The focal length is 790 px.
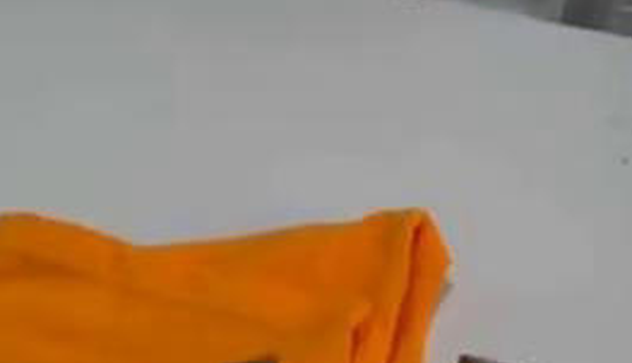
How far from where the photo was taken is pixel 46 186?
1.246 feet

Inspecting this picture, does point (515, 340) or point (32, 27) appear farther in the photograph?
point (32, 27)

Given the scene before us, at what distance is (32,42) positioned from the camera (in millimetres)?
511

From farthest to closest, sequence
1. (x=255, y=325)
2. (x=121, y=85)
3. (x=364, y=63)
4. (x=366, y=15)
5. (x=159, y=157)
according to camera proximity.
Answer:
(x=366, y=15) > (x=364, y=63) > (x=121, y=85) > (x=159, y=157) > (x=255, y=325)

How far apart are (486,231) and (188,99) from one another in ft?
0.631

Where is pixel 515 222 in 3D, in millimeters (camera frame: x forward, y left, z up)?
(383, -98, -20)

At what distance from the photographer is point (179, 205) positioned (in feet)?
1.228

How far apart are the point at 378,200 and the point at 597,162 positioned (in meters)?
0.137

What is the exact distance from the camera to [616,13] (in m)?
1.790

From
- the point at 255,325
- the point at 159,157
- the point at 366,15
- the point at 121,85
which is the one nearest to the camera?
the point at 255,325

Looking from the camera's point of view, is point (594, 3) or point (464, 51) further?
point (594, 3)

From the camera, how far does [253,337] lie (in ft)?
0.945

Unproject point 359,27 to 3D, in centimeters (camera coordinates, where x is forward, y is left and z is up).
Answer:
(57.2, -3.2, 11.1)

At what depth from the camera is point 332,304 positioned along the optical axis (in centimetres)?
30.5

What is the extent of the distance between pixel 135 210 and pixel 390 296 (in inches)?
5.31

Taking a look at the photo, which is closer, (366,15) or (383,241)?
(383,241)

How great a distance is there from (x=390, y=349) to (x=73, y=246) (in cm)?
13.5

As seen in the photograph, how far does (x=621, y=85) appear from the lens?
0.523 m

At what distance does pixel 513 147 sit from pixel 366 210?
0.365 ft

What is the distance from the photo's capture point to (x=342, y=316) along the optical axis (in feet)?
0.963

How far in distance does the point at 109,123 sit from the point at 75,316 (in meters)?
0.168

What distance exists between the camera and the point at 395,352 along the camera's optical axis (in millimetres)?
291

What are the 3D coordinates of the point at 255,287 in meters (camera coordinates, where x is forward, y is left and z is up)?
(0.314, 0.024, -0.042)
